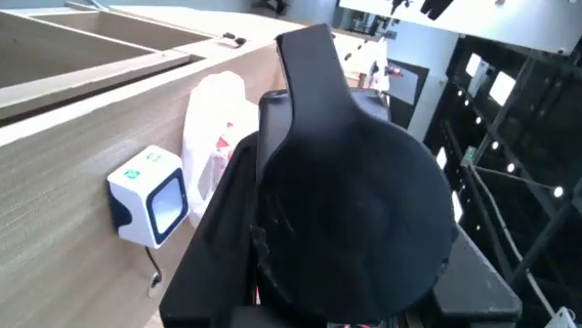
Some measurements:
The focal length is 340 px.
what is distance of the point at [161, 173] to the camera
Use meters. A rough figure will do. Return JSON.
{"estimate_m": 0.39}

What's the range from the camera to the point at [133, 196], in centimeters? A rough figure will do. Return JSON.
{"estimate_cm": 37}

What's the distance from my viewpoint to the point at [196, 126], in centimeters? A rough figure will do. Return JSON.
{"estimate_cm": 49}

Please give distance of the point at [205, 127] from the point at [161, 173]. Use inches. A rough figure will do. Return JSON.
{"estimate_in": 5}

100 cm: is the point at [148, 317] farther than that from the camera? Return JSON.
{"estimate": false}

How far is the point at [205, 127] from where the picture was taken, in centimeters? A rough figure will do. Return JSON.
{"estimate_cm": 51}

